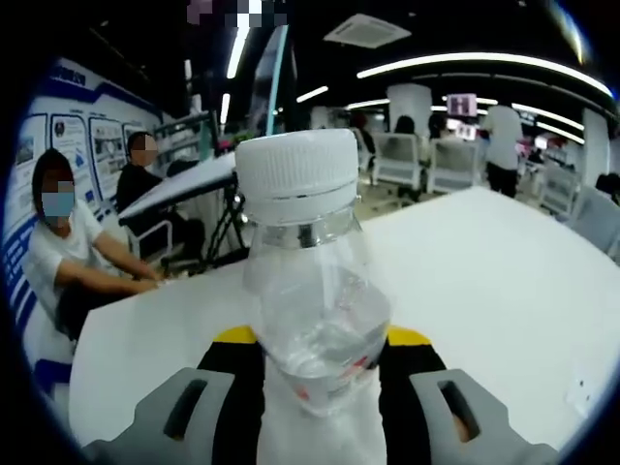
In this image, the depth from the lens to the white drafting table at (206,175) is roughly 25.9 centimetres.
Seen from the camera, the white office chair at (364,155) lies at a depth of 224.7 centimetres.
